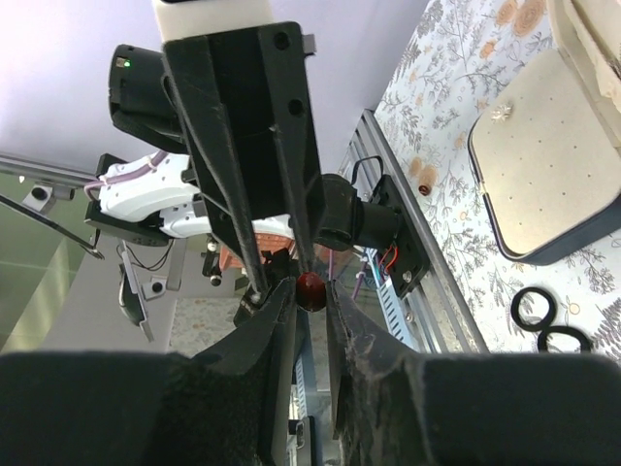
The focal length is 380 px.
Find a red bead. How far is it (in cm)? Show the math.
Position in the image: (309, 285)
Endpoints: (311, 272), (311, 311)
Apparent size = 311 - 272 = 39 px
True size: about 1.4 cm
Depth = focal length * true size / apparent size = 380 * 1.4 / 39 = 13.6 cm
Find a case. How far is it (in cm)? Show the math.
Position in the image: (544, 145)
Endpoints: (544, 51), (544, 264)
Apparent size = 264 - 51 = 213 px
True size: about 17.3 cm
Depth = focal length * true size / apparent size = 380 * 17.3 / 213 = 30.9 cm
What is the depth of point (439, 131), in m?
0.491
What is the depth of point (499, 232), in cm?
32.3
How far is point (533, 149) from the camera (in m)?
0.300
